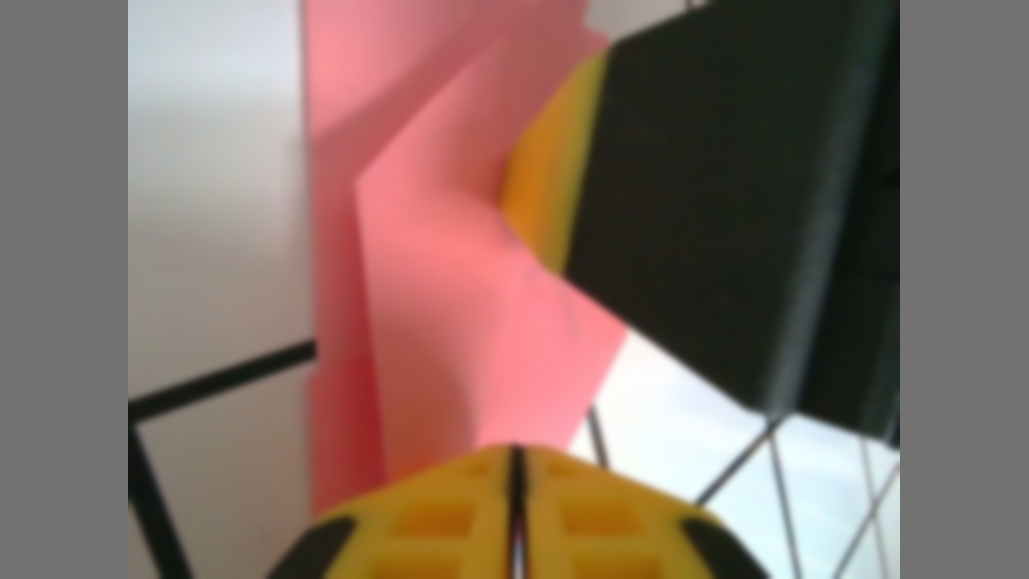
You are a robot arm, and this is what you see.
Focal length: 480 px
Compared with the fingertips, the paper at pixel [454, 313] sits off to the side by 1.5 cm left.
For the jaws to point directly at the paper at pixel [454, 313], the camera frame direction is up.
